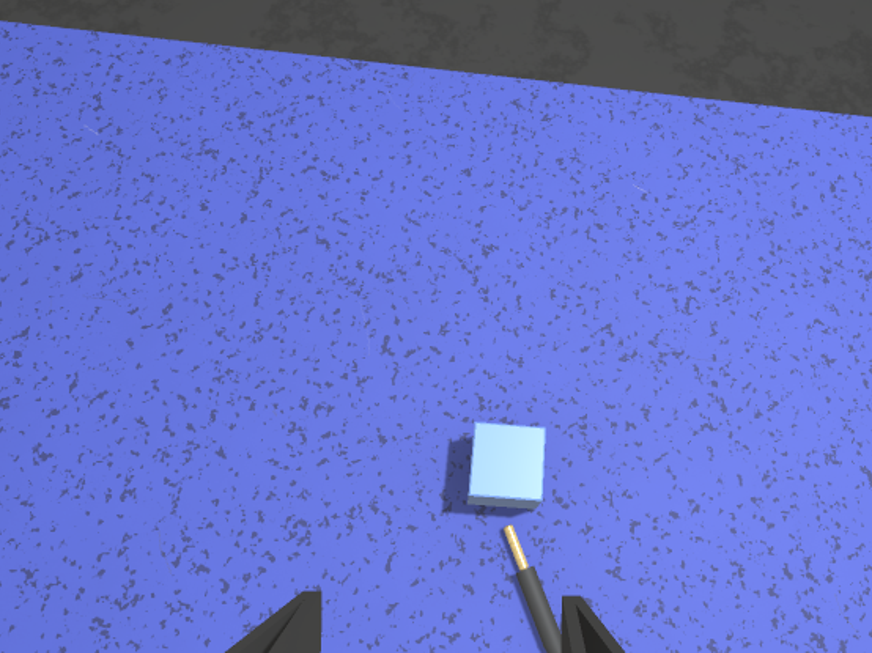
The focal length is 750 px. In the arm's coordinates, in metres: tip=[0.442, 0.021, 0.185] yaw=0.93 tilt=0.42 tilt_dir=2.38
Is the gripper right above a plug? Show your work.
Plug: at (535, 597)
Spot straight below the gripper: (450, 610)
Error right in the image: about 0.032 m
Error up in the image: about 0.005 m
Image right, in the arm's axes = (cos(yaw), sin(yaw)) = (cos(0.93), sin(0.93)) = (0.598, 0.802)
Image up, in the arm's axes = (-sin(yaw), cos(yaw)) = (-0.802, 0.598)
Move = error right * image right + error up * image up = 0.032 * (0.598, 0.802) + 0.005 * (-0.802, 0.598) = (0.015, 0.029) m
Target = tip + move = (0.442, 0.021) + (0.015, 0.029) = (0.457, 0.050) m
Distance to move = sqrt(0.015^2 + 0.029^2) = 0.033 m
Lined up (within 0.02 m)? 0.033 >= 0.02, so no
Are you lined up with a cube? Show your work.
Cube: at (507, 466)
Spot straight below the gripper: (450, 610)
Error right in the image: about 0.019 m
Error up in the image: about 0.052 m
Image right, in the arm's axes = (cos(yaw), sin(yaw)) = (cos(0.93), sin(0.93)) = (0.598, 0.802)
Image up, in the arm's axes = (-sin(yaw), cos(yaw)) = (-0.802, 0.598)
Move = error right * image right + error up * image up = 0.019 * (0.598, 0.802) + 0.052 * (-0.802, 0.598) = (-0.030, 0.046) m
Target = tip + move = (0.442, 0.021) + (-0.030, 0.046) = (0.412, 0.067) m
Distance to move = sqrt((-0.030)^2 + 0.046^2) = 0.055 m
Lined up (within 0.02 m)? 0.055 >= 0.02, so no
